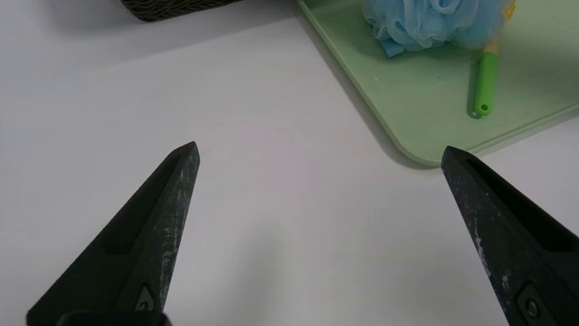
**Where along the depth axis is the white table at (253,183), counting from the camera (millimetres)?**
258 mm.

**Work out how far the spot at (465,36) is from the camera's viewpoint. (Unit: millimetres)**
301 mm.

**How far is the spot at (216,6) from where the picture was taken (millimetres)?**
366 mm.

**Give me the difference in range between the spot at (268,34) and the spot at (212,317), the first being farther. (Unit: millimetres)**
134 mm.

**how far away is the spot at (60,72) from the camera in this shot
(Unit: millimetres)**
314 mm.

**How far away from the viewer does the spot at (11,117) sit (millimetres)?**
287 mm.

